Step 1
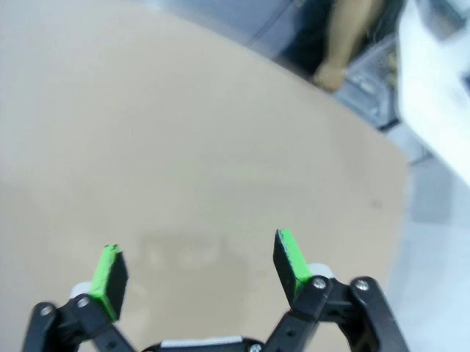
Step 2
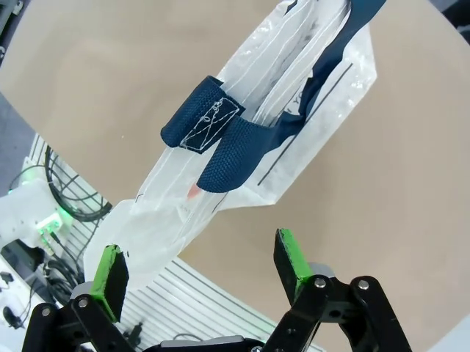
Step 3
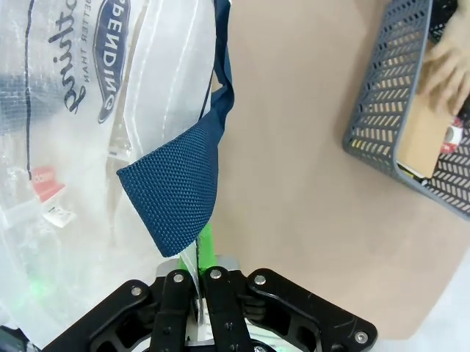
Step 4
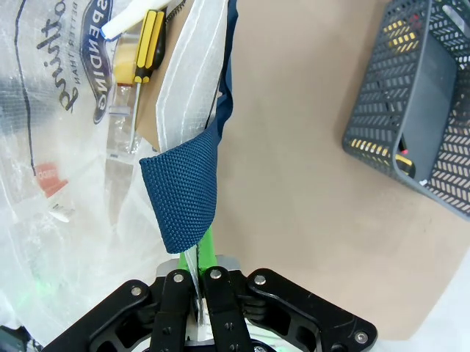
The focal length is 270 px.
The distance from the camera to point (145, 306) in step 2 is 673mm.
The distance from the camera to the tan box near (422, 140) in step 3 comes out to 320mm.
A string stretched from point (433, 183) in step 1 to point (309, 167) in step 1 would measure 1043mm.
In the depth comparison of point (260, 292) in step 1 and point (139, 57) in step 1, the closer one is point (260, 292) in step 1.
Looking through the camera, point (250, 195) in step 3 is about 373mm away.
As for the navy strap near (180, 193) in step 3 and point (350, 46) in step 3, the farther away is point (350, 46) in step 3.
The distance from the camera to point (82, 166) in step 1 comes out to 333mm.
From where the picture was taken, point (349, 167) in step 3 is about 374mm away.
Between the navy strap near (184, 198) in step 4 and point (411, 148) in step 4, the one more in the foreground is the navy strap near (184, 198) in step 4.
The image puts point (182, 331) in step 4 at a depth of 77mm.
